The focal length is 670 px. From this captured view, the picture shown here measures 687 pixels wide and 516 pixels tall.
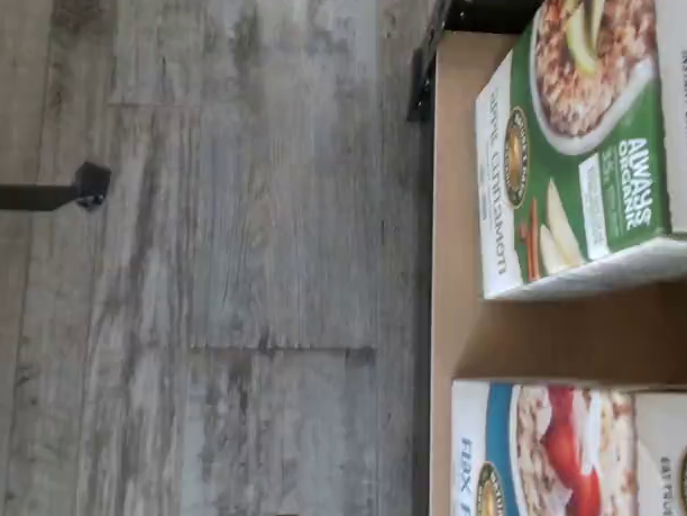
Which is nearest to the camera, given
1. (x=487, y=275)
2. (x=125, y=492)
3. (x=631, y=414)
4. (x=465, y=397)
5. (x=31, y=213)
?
(x=631, y=414)

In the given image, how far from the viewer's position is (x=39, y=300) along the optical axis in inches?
18.95

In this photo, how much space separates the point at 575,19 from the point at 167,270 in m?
0.323

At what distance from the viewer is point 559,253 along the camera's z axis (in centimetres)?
28.6

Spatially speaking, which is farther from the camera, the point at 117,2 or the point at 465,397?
the point at 117,2

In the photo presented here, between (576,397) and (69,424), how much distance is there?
36.2cm

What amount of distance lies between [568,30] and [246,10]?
314 millimetres

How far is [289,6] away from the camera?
0.527 m

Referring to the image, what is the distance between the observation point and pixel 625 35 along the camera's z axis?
23.2 centimetres

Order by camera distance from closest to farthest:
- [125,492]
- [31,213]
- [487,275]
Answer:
1. [487,275]
2. [125,492]
3. [31,213]

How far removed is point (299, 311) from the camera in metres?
0.484

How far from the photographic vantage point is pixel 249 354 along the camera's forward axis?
477mm

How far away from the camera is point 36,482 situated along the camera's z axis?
459 millimetres

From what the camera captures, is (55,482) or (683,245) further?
(55,482)

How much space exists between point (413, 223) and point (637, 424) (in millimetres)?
309

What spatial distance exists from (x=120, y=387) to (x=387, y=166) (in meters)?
0.247

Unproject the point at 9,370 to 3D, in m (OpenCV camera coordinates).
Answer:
(-0.230, 0.077, 0.472)

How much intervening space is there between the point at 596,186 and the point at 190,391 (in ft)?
1.053

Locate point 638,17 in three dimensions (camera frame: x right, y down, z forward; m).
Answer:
(0.098, -0.080, 0.226)

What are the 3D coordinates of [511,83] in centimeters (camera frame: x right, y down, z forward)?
(8.6, -8.9, 34.7)

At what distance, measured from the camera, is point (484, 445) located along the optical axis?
319 millimetres

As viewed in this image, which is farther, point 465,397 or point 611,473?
point 465,397

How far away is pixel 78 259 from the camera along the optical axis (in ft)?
1.598
